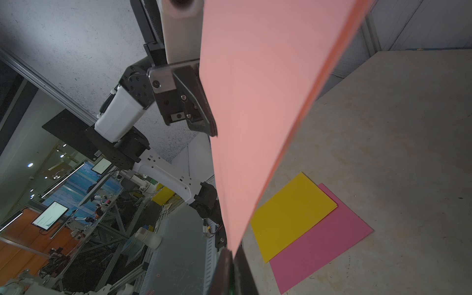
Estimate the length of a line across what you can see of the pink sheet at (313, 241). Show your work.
Actual span ≈ 20.8 cm
Edges: (276, 283), (346, 206)
Span in the image = sqrt((346 - 276)^2 + (283 - 206)^2) = 104 px
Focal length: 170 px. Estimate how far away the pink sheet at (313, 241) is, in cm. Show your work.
Depth = focal length * actual span / span in the image = 170 * 20.8 / 104 = 34.0 cm
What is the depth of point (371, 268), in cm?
26.5
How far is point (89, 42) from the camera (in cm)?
57.1
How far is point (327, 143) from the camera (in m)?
0.48
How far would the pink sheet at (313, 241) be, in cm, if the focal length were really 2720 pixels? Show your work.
Depth = focal length * actual span / span in the image = 2720 * 20.8 / 104 = 544.0 cm
